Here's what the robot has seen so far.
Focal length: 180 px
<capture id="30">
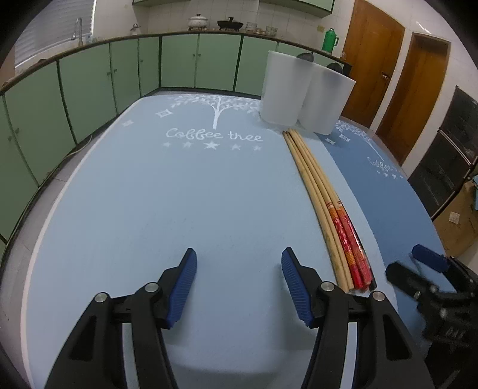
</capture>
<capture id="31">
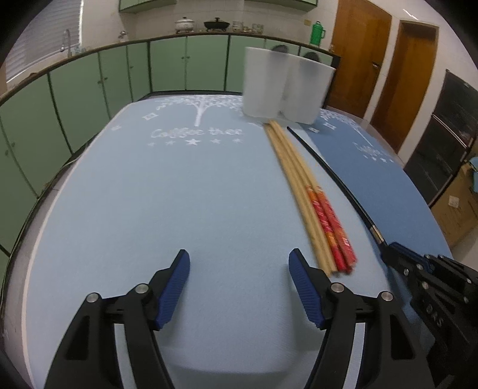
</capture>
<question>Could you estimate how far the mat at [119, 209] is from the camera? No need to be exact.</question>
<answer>approx. 6 inches</answer>
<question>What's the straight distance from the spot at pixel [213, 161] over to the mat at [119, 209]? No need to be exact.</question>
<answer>approx. 4 inches</answer>
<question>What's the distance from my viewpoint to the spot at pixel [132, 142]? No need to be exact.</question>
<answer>approx. 8 inches</answer>
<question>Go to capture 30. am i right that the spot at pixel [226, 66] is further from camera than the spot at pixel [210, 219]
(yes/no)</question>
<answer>yes</answer>
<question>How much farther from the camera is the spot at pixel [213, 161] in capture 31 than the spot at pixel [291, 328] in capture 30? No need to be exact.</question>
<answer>4 inches</answer>
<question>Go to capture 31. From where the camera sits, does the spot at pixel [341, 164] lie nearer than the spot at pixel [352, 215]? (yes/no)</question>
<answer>no</answer>
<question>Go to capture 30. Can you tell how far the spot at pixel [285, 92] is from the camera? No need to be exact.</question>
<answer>approx. 9 inches</answer>
